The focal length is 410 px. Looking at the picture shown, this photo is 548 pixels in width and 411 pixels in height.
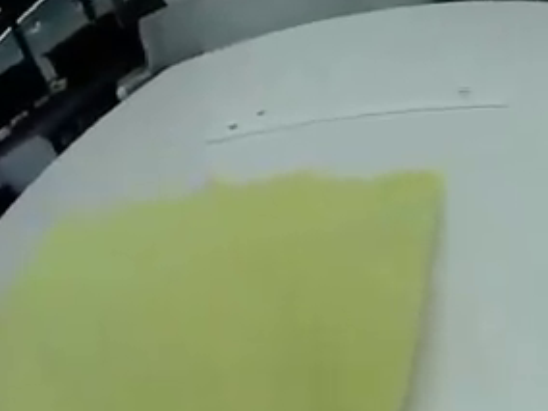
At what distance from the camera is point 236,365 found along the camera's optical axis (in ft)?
0.523

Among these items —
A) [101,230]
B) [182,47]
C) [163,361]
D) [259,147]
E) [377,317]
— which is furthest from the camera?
[182,47]

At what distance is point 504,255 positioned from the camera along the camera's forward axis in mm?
169

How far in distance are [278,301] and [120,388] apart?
9.0 cm

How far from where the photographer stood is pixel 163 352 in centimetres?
18.2

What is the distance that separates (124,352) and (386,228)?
0.492 ft

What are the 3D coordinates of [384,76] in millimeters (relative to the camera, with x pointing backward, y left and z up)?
(-419, -115, 145)

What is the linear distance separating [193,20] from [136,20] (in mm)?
410

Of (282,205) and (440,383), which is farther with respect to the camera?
(282,205)

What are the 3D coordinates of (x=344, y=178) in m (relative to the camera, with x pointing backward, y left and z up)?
(-0.263, -0.045, 0.018)

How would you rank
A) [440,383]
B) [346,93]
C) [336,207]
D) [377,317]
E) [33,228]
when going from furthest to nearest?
[33,228]
[346,93]
[336,207]
[377,317]
[440,383]

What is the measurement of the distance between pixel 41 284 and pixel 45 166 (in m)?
1.986

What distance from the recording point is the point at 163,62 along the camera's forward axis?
223.4 centimetres

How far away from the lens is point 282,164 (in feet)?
1.032

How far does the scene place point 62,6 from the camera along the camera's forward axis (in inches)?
122.46

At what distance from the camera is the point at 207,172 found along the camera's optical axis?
35.5 cm

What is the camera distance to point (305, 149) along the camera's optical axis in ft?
1.062

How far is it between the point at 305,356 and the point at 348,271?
0.047m

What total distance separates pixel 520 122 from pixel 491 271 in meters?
0.162

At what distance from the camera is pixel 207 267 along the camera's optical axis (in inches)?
8.73

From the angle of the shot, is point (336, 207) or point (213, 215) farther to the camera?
point (213, 215)

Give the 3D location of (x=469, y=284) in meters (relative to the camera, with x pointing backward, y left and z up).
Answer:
(-0.163, -0.087, -0.033)
